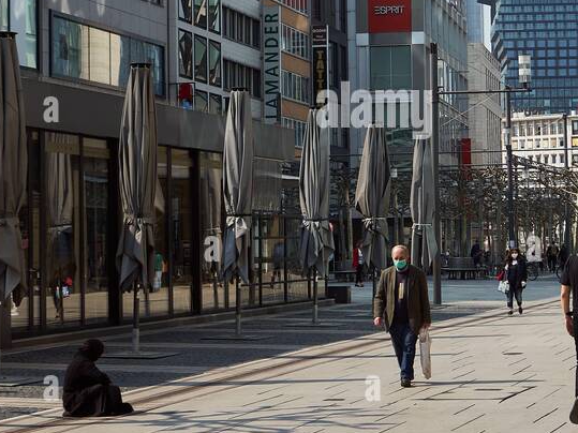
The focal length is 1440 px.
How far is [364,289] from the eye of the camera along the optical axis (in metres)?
53.4

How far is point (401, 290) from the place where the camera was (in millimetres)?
17248

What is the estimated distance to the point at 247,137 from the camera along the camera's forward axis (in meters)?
27.8

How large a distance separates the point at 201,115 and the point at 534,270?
40.8 metres

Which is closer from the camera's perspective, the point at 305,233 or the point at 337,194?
the point at 305,233

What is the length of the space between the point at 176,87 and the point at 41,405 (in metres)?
47.2

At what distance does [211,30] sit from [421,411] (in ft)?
187

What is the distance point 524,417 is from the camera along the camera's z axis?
1391 centimetres

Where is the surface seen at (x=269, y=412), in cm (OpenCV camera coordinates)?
(-20, 203, 1507)

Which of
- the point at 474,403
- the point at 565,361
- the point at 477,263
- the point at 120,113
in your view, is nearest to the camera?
the point at 474,403

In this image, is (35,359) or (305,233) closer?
(35,359)

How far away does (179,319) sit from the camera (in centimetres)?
3156

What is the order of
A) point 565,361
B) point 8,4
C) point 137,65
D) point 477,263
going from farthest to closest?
point 477,263 > point 8,4 > point 137,65 > point 565,361

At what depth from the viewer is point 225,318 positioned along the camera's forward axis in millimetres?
33416

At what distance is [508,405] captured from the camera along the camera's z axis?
1497 centimetres

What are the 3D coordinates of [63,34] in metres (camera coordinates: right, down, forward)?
(-8.20, -6.64, 52.92)

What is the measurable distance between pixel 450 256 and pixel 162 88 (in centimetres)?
2072

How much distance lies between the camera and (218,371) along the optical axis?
20.0 meters

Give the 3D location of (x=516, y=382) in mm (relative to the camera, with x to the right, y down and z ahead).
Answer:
(2771, 2020, 17521)

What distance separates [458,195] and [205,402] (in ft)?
201

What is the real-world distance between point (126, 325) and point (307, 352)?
6.64 meters

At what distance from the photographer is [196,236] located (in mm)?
32879
